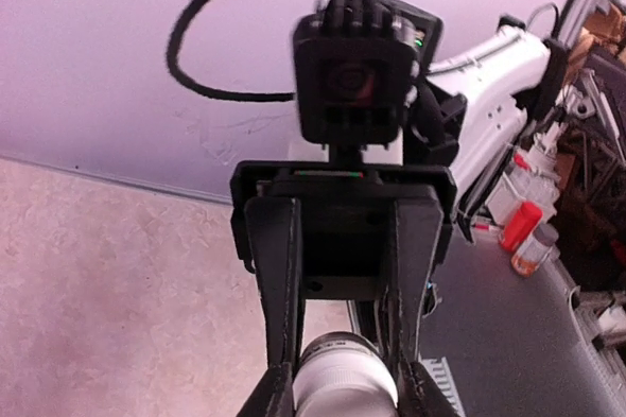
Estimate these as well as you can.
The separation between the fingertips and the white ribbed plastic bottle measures 0.012 meters.
